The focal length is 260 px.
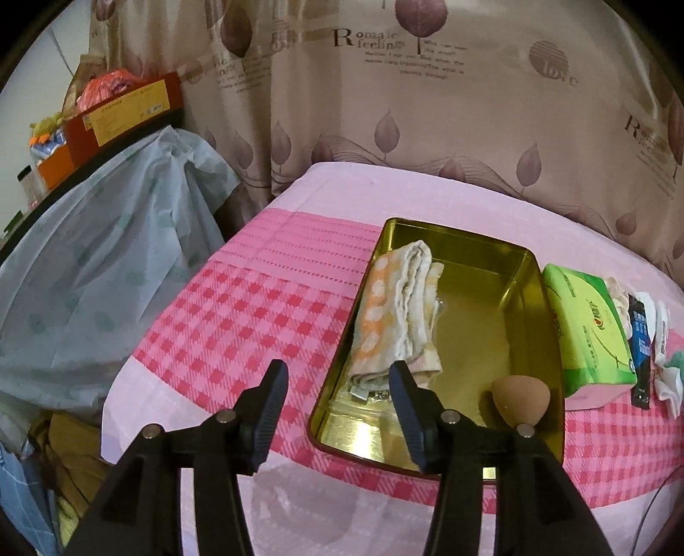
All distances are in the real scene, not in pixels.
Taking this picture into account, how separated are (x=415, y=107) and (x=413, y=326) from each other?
0.438 meters

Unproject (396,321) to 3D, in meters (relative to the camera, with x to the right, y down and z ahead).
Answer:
(0.037, 0.017, 0.164)

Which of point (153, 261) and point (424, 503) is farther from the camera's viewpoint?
point (153, 261)

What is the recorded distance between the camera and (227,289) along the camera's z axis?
0.935 feet

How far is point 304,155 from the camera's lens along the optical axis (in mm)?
516

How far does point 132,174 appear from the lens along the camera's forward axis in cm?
45.3

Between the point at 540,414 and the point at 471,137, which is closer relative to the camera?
the point at 540,414

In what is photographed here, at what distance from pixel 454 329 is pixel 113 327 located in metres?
0.733

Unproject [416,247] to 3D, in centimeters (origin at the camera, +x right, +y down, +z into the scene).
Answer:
(6.6, -4.0, 21.1)

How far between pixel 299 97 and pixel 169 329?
0.462m

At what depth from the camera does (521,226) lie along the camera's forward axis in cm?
34.5

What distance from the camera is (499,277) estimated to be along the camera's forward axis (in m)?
0.272

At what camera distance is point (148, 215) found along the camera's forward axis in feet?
1.724

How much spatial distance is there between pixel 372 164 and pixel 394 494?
56.1cm

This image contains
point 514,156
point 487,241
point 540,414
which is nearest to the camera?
point 540,414

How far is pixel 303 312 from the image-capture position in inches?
10.14

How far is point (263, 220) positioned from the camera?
37.2cm
